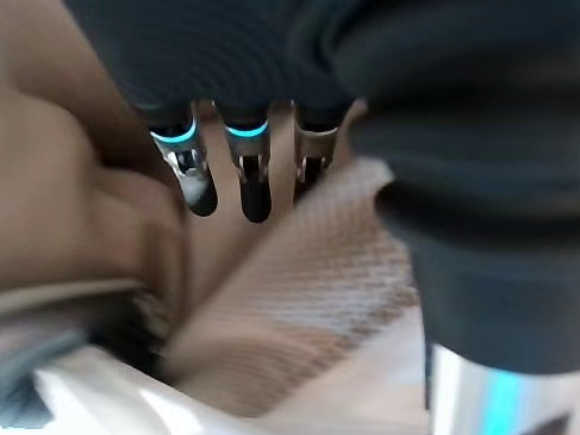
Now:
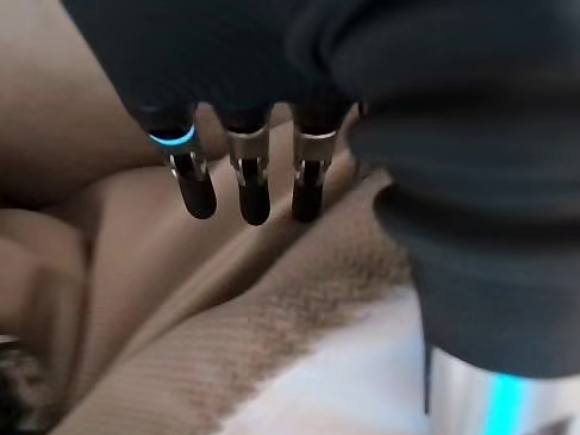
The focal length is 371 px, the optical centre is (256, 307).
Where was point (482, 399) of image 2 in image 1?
on the gripper
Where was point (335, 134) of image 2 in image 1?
on the gripper
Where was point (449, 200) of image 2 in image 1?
on the gripper
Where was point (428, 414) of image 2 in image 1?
on the gripper
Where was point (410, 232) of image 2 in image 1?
on the gripper
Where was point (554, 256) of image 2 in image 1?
on the gripper
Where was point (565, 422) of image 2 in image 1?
on the gripper
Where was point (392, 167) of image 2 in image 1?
on the gripper
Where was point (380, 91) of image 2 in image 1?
on the gripper
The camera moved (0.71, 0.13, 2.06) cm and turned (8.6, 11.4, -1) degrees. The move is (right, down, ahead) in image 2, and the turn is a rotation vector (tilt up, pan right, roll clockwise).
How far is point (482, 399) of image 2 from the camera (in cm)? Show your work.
In image 1: it moves with the camera, so can't triangulate
Depth by eye ~ 6.9 cm
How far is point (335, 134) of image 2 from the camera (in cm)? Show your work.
In image 1: it moves with the camera, so can't triangulate
Depth by eye ~ 12.2 cm
